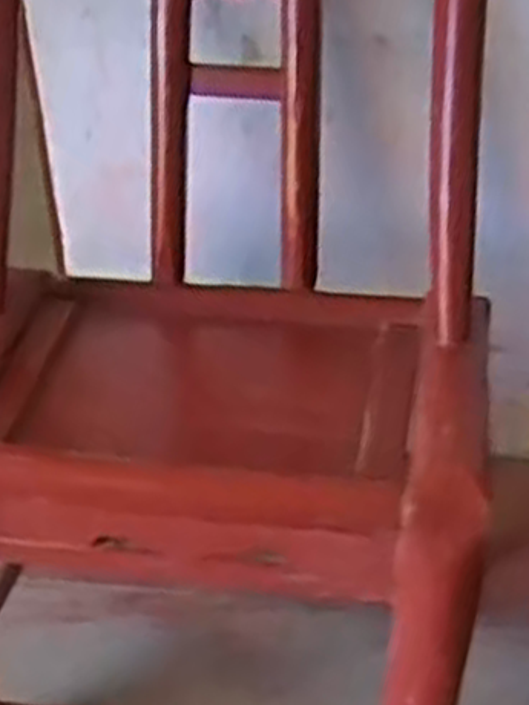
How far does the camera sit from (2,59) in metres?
0.823

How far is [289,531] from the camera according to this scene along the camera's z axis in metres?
0.750

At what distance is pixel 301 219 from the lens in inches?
34.82

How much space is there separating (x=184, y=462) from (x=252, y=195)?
1.065 feet

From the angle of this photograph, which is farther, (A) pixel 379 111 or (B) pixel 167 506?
(A) pixel 379 111

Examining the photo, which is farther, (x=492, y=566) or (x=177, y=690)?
(x=492, y=566)

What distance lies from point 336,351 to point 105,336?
172 millimetres

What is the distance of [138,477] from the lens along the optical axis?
2.450 ft

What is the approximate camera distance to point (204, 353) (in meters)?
0.917

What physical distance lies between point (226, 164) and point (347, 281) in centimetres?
16.9

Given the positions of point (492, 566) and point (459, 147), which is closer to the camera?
point (459, 147)

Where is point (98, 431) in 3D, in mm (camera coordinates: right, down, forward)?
(-113, 54, 832)

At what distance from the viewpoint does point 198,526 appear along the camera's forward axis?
29.89 inches

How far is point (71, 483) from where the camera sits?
0.754 metres

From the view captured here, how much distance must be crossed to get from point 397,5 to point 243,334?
0.267 metres

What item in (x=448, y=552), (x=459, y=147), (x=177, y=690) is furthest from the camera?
(x=177, y=690)

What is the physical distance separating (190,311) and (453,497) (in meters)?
0.275

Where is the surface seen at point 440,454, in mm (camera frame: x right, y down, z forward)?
(108, 63, 754)

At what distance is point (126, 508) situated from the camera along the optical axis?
0.758 meters

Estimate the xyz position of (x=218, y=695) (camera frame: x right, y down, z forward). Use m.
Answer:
(-0.037, 0.272, 0.962)

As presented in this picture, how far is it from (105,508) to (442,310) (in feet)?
0.853

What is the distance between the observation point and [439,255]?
0.834 metres

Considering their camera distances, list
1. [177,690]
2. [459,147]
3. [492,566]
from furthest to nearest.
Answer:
1. [492,566]
2. [177,690]
3. [459,147]
